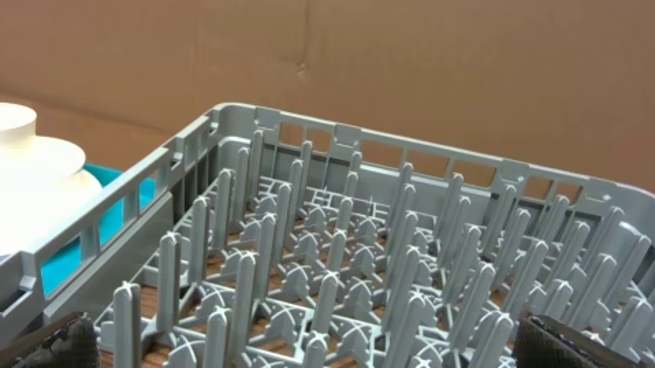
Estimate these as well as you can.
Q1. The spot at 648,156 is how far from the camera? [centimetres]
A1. Maybe 53.4 centimetres.

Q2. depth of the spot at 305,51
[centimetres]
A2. The depth is 56.8 centimetres.

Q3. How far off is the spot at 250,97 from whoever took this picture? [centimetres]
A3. Looks like 60.5 centimetres.

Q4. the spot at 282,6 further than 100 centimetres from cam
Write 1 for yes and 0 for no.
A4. 0

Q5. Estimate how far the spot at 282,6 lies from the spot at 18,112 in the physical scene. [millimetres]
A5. That's roughly 321 millimetres.

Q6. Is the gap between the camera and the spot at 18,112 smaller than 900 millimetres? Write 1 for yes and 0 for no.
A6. 1

